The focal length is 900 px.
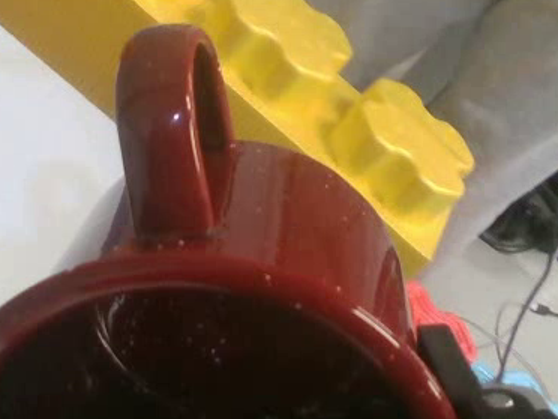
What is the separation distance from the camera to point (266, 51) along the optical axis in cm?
77.7

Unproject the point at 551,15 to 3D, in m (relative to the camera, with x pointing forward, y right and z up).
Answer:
(0.871, 0.256, 0.182)

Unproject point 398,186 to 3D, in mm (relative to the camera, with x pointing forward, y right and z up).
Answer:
(797, 104, 20)

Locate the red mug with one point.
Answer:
(222, 361)

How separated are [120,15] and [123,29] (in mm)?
12

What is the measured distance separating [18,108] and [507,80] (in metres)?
0.588

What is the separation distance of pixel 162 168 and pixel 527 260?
2002 mm

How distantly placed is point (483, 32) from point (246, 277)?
861 mm

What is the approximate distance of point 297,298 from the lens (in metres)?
0.129

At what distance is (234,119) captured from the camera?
78.8 cm

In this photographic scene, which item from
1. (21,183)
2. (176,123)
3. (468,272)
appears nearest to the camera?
(176,123)

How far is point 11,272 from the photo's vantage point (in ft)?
1.270

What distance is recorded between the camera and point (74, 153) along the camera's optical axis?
1.506 ft

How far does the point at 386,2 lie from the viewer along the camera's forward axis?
95.4 centimetres

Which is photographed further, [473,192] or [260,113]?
[473,192]

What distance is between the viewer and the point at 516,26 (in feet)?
2.958

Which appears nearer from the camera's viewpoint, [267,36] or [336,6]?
[267,36]

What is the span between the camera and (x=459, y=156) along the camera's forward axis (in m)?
0.847
